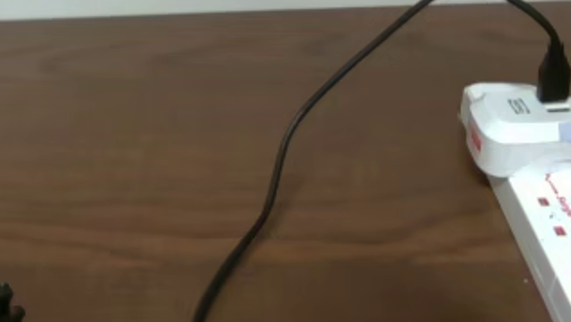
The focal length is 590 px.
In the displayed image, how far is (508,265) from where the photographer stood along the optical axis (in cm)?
32.2

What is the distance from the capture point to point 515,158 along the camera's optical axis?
0.333 m

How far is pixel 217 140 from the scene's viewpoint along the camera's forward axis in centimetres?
42.6

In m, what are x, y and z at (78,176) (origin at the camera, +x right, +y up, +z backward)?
(-0.140, -0.010, -0.397)

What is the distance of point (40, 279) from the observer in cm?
32.7

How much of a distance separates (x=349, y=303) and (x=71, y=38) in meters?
0.412

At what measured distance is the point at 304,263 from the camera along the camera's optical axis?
0.329 m

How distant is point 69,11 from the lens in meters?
0.614

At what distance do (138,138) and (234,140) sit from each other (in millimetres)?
72

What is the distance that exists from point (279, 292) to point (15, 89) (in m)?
0.321

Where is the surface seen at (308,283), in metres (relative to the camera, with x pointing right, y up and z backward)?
(0.012, -0.064, -0.319)

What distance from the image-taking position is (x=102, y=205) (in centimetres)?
37.4

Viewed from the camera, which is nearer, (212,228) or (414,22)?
(212,228)

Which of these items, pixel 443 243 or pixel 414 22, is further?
pixel 414 22

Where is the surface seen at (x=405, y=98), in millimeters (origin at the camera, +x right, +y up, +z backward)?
(95, 50, -462)

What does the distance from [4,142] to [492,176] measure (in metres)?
0.344

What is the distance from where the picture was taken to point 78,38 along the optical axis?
57.4cm

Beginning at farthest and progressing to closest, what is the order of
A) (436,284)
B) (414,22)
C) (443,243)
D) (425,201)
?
(414,22)
(425,201)
(443,243)
(436,284)

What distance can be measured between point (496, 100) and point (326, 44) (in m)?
0.227

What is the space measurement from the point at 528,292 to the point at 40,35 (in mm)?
505

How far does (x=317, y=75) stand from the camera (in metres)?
0.497

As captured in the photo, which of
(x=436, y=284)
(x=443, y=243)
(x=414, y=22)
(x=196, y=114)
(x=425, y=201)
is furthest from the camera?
(x=414, y=22)

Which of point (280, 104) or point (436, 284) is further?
point (280, 104)
